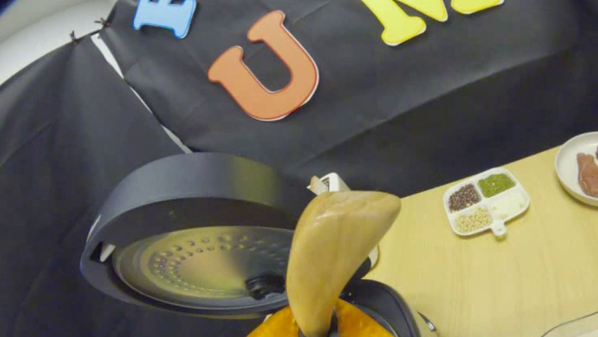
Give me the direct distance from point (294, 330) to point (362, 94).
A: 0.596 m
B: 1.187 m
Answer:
A
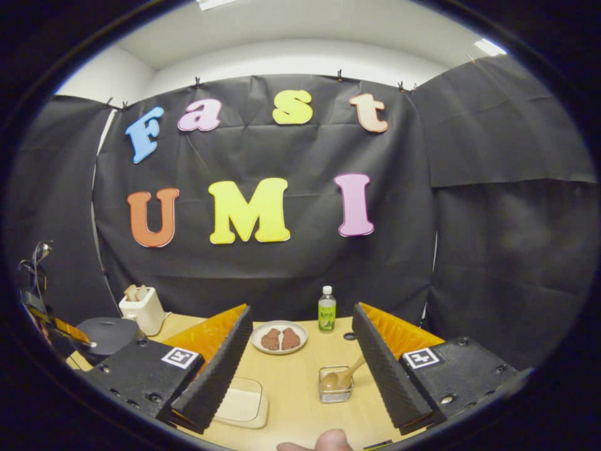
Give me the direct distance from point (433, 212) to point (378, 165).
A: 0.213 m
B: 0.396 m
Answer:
B
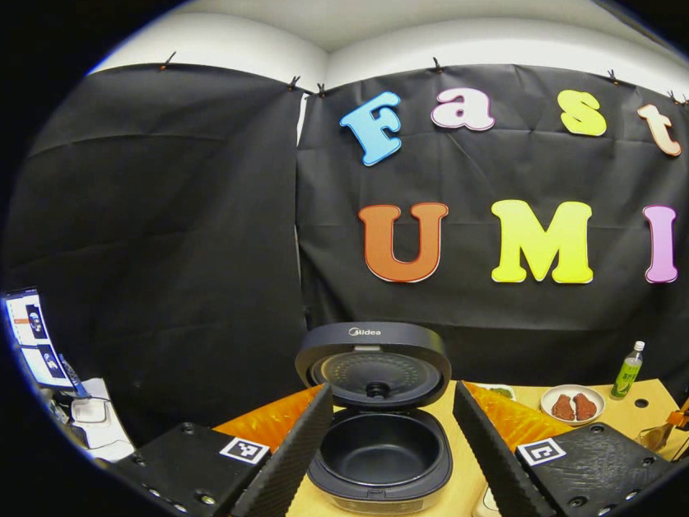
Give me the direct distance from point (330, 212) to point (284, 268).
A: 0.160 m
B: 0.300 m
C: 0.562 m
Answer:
B
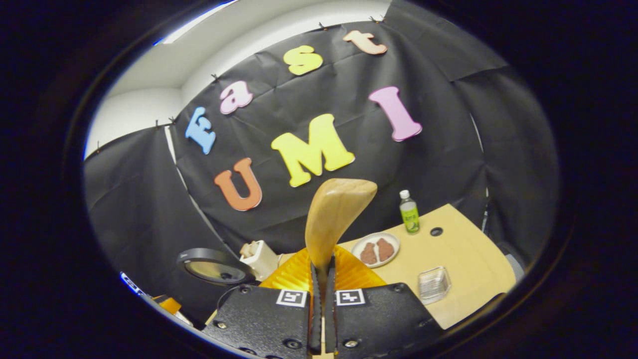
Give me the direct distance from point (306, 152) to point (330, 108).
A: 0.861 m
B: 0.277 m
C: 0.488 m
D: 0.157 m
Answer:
B
